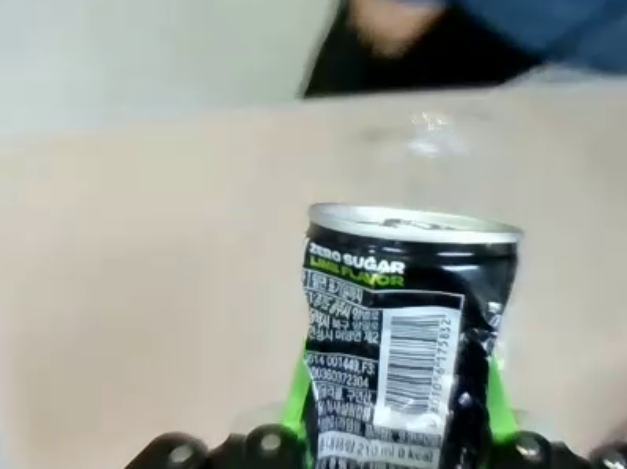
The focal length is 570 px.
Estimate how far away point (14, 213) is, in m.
0.351
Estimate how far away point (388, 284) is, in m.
0.122
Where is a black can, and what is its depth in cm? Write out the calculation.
Pixel: (407, 287)
Edges: (311, 378), (485, 398)
Apparent size = √((485 − 311)² + (398 − 378)²) = 175 px
True size ≈ 4.0 cm
Depth = focal length × true size ÷ apparent size = 570 × 4.0 ÷ 175 = 13.0 cm
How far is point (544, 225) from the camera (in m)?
0.475
